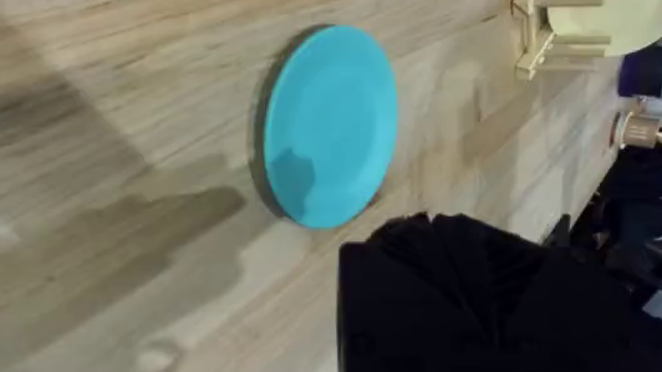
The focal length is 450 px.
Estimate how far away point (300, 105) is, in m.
0.237
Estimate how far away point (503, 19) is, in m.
0.414
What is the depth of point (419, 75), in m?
0.328
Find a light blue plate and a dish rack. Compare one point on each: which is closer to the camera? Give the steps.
Light blue plate: at (332, 107), depth ≈ 25.7 cm
Dish rack: at (556, 51), depth ≈ 47.6 cm
Depths: 25.7 < 47.6
Answer: light blue plate
